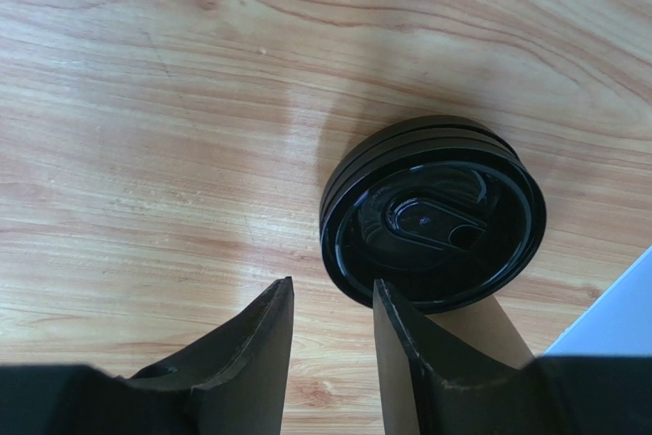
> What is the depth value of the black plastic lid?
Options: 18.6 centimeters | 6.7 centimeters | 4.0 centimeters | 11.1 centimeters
18.6 centimeters
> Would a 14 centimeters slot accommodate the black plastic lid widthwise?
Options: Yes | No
Yes
